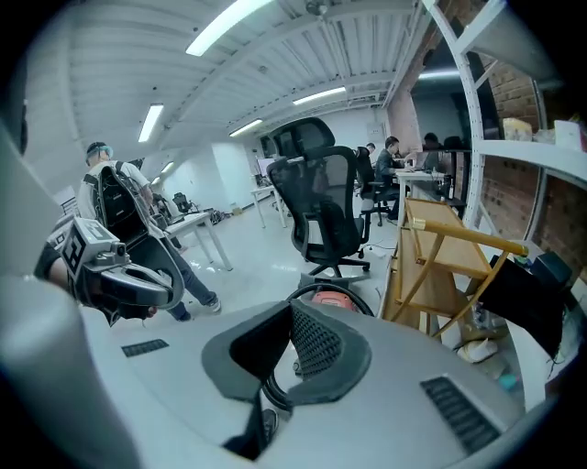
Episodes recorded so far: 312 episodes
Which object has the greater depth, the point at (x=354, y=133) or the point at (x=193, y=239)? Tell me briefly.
The farther one is the point at (x=354, y=133).
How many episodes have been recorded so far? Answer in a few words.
312 episodes
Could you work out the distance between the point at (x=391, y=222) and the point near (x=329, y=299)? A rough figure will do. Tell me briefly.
1.9 metres or so.
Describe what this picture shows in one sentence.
A wide-angle view of a bright office or workshop with a black office chair, a wooden stepladder, white shelves, and several people working or standing around.
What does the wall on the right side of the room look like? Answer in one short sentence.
It has a brick pattern.
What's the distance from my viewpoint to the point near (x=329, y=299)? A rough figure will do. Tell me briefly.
It's roughly 0.6 metres from the lens.
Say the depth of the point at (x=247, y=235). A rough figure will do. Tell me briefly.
The depth is 2.6 metres.
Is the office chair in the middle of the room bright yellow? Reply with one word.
No
